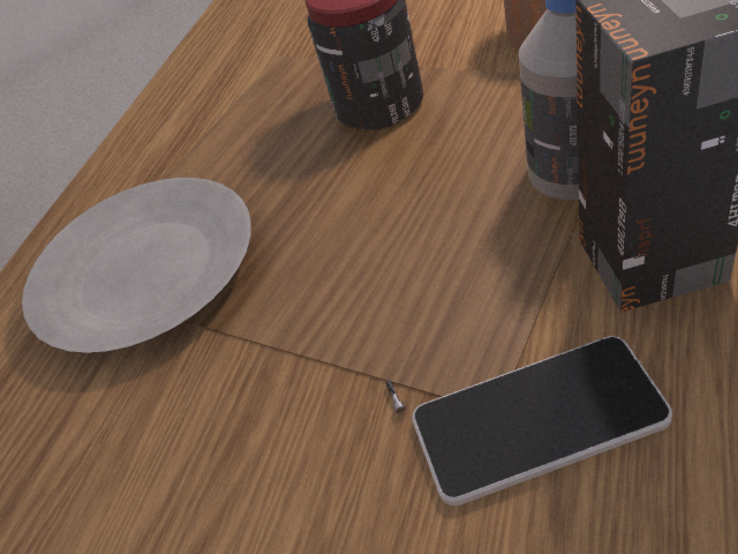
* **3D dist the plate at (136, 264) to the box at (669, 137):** 16.6 inches.
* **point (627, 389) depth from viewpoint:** 16.4 inches.
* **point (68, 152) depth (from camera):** 94.5 inches.
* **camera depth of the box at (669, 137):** 14.5 inches.
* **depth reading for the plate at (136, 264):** 23.6 inches.
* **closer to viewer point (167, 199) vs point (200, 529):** Point (200, 529).
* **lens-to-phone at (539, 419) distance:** 16.4 inches.
